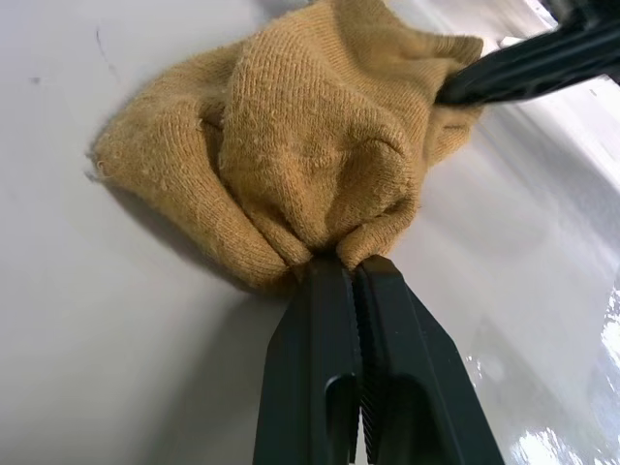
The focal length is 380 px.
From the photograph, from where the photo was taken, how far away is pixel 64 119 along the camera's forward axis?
0.087 meters

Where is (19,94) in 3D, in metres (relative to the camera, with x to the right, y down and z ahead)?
(-0.067, -0.033, 0.086)

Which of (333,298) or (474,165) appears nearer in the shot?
(333,298)

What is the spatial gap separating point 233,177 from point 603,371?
5.97 inches

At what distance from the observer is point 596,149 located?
0.277m

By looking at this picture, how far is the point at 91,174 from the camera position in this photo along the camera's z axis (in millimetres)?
83

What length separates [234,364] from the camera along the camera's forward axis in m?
0.079

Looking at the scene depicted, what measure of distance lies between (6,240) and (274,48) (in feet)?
0.218

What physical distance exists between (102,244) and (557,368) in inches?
5.65

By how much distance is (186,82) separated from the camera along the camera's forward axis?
0.103 metres

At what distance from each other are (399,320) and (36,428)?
0.062 m

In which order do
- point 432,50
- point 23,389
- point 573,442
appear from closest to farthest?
point 23,389
point 573,442
point 432,50

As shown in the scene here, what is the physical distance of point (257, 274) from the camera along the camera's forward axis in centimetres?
8.7

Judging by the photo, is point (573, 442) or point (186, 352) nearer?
point (186, 352)

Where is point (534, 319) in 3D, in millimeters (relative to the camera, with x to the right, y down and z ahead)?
(80, 30, 136)

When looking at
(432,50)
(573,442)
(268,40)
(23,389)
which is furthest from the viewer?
(432,50)

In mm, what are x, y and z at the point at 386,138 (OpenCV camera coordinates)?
(16, -21, 83)

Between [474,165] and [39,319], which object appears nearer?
[39,319]

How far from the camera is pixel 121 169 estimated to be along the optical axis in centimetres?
8.4

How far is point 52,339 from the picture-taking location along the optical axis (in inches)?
2.65

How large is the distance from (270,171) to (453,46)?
13.6 centimetres

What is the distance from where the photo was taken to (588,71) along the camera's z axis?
0.135m

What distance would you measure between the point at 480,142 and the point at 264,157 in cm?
14.9
